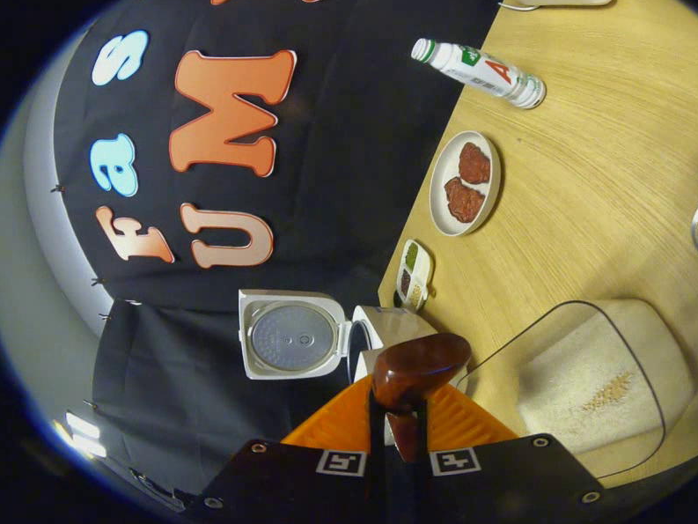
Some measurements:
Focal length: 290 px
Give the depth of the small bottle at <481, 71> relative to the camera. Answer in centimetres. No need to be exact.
24 centimetres.

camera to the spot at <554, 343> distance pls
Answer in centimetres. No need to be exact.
23 centimetres.

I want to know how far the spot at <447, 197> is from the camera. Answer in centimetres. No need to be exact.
52 centimetres.

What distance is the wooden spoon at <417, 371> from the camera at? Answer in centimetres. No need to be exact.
8 centimetres.

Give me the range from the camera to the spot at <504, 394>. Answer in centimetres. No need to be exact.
32 centimetres.

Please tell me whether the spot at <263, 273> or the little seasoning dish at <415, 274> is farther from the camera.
The spot at <263, 273>.

